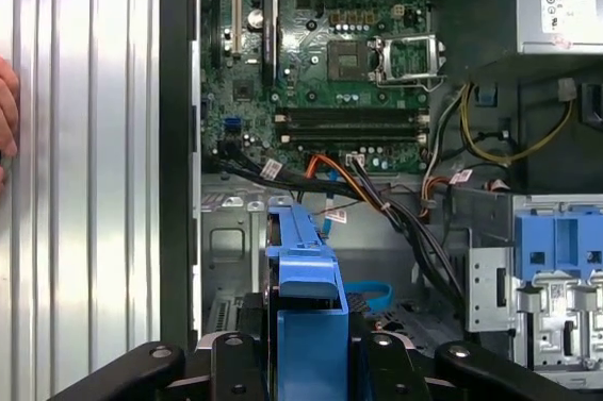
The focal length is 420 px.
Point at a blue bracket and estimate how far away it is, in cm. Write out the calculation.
Position in the image: (570, 241)
Opposite edges: (565, 212), (566, 273)
Span in the image = sqrt((566 - 565)^2 + (273 - 212)^2) = 61 px
Actual span ≈ 4.3 cm
Depth = focal length * actual span / span in the image = 420 * 4.3 / 61 = 29.6 cm
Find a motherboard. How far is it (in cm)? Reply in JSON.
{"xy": [320, 55], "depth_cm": 44.5}
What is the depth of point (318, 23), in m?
0.445
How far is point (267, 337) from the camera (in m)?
0.131
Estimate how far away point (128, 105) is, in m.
0.452
